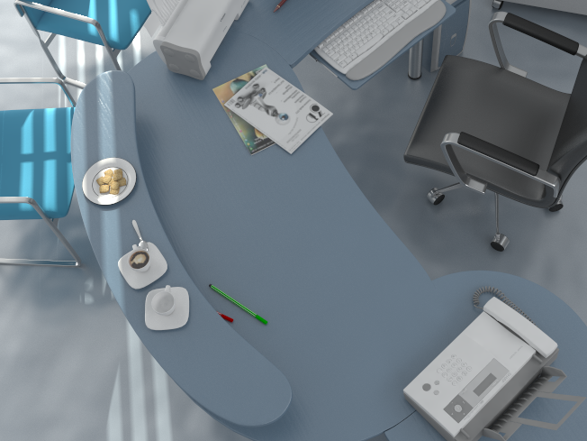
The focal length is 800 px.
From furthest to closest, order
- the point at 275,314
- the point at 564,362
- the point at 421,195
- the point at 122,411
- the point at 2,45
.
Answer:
the point at 2,45 → the point at 421,195 → the point at 122,411 → the point at 275,314 → the point at 564,362

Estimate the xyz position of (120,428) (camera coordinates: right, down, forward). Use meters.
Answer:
(-0.63, 0.75, 2.93)

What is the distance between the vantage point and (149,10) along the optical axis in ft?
11.0

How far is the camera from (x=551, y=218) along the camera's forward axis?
315cm

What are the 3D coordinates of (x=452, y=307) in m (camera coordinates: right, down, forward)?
(0.44, 0.24, 2.22)

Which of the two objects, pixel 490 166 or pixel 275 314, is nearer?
pixel 275 314

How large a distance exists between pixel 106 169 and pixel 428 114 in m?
1.20

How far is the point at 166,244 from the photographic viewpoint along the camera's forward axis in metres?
2.24

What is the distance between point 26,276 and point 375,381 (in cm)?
172

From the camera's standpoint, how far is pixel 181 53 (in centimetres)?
257

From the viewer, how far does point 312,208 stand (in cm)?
241

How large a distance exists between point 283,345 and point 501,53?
1.45 meters

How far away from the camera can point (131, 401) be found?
9.75 ft

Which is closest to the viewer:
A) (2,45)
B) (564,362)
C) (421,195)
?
(564,362)

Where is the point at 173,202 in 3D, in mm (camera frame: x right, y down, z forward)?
(-370, -56, 2464)

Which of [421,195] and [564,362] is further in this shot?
[421,195]

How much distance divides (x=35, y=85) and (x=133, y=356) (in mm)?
1448

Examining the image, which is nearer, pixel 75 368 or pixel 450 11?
pixel 450 11

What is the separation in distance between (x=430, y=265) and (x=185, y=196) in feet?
3.62

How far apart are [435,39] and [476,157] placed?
29.5 inches

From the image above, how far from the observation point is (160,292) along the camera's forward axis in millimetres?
2113

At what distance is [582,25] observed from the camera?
141 inches

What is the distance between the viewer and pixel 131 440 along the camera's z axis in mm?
2906
